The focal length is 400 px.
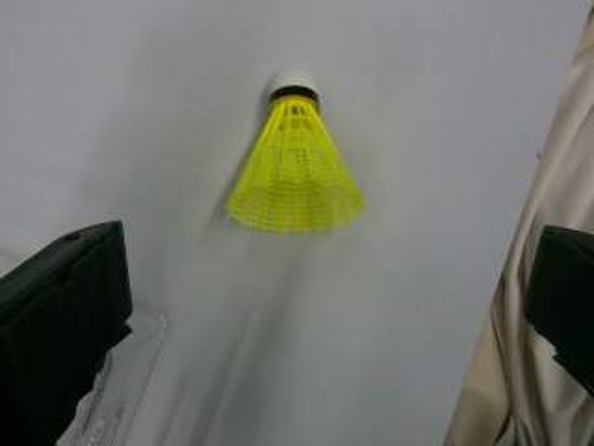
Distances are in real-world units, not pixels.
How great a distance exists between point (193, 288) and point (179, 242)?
2.6cm

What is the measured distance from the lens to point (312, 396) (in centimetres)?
21.4

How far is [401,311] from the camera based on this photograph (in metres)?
0.219

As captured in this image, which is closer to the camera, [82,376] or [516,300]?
[82,376]

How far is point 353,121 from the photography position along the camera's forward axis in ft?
0.734

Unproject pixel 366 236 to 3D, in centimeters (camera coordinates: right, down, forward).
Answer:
(3.8, 0.8, 22.0)

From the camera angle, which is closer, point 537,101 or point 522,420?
point 537,101

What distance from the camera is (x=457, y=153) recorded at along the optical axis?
22.5cm

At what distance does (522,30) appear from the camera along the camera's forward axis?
23.0 centimetres

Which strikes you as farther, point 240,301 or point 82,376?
point 240,301

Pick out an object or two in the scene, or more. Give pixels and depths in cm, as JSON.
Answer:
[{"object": "shuttlecock", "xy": [296, 168], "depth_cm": 18.0}]

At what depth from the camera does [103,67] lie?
0.219 m

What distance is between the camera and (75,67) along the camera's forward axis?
0.218 metres

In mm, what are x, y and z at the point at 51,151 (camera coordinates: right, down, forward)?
(-135, -39, 215)

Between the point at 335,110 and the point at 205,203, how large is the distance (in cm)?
8.8

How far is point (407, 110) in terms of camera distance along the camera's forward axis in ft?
0.739

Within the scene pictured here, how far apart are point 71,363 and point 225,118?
17.2 centimetres

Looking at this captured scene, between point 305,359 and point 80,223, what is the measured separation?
0.464ft
